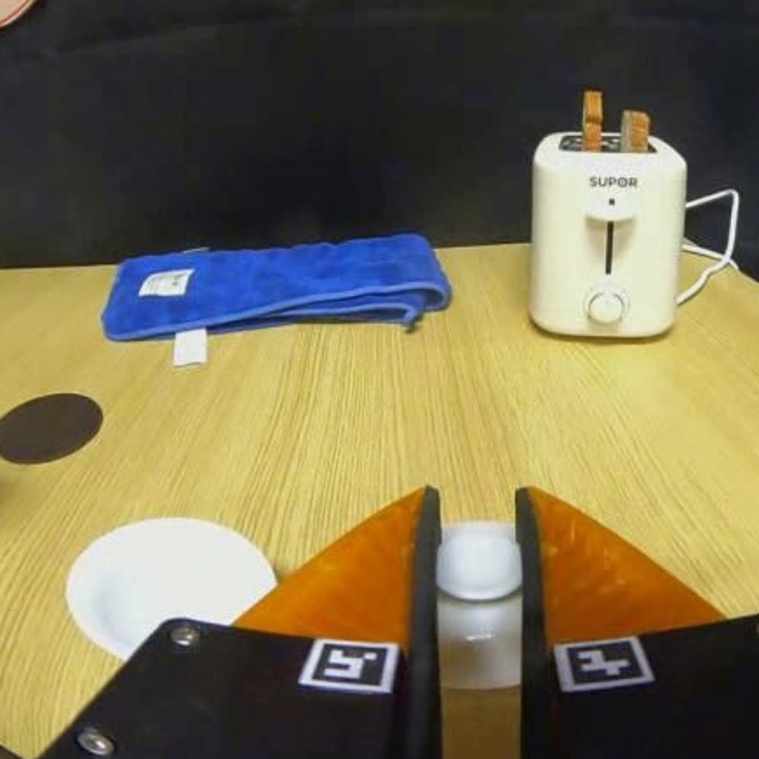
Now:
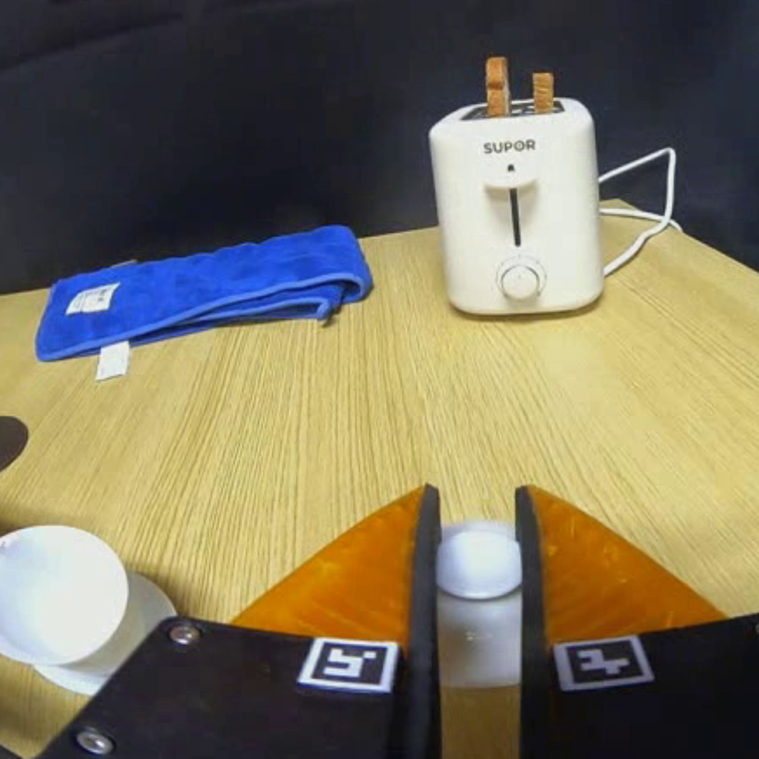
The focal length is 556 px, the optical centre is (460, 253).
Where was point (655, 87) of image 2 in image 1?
[730, 131]
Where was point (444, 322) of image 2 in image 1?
[525, 338]
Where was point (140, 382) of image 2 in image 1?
[222, 371]
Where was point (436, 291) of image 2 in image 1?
[515, 308]
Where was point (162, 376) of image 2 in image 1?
[246, 368]
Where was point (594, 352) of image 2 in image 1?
[668, 377]
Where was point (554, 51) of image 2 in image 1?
[638, 86]
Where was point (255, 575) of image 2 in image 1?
hidden
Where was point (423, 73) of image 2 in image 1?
[514, 95]
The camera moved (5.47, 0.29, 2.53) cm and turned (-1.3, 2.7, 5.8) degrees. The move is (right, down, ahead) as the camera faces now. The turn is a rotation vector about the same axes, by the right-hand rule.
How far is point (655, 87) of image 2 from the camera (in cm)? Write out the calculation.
Same point in image 1: (730, 131)
Lens distortion: too large to triangulate
Estimated depth ≈ 63.5 cm
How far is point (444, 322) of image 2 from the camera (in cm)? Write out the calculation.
Same point in image 1: (525, 338)
Lens distortion: too large to triangulate
Estimated depth ≈ 45.3 cm
